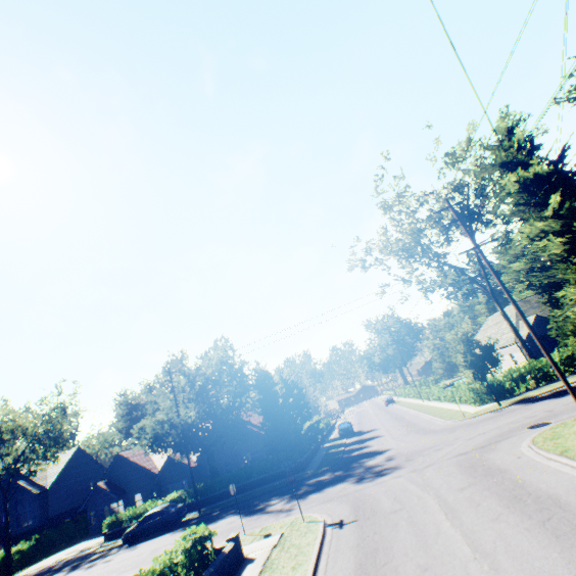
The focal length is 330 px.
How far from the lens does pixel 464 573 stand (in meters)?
7.45

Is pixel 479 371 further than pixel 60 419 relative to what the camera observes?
No

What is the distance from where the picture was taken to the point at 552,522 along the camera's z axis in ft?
26.7

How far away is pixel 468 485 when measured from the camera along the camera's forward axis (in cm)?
1222

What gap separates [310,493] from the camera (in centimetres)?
1949

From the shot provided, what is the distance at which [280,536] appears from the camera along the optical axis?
13887mm

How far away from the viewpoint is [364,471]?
20.1 metres

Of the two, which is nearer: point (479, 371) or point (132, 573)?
point (132, 573)

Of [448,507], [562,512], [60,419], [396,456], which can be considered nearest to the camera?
[562,512]

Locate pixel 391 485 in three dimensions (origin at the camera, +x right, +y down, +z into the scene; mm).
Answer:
(4833, 9289, 15436)

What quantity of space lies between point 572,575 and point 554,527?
193cm

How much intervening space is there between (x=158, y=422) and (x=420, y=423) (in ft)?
79.5

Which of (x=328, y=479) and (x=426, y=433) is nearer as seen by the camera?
(x=328, y=479)

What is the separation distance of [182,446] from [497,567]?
28.5 m

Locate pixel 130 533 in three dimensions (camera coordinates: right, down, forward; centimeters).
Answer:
(-1203, 1871, 2463)

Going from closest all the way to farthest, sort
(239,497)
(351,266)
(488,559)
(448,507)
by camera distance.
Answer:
(488,559), (448,507), (239,497), (351,266)

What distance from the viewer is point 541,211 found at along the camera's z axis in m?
13.7

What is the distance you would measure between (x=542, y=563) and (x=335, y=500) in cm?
1102

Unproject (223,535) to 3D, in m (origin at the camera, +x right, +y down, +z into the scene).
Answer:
(-3.53, 13.38, 17.58)

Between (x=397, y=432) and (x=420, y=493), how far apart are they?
58.8ft

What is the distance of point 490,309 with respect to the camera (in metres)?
78.2

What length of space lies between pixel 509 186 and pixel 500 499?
1167 cm

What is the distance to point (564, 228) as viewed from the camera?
1266cm
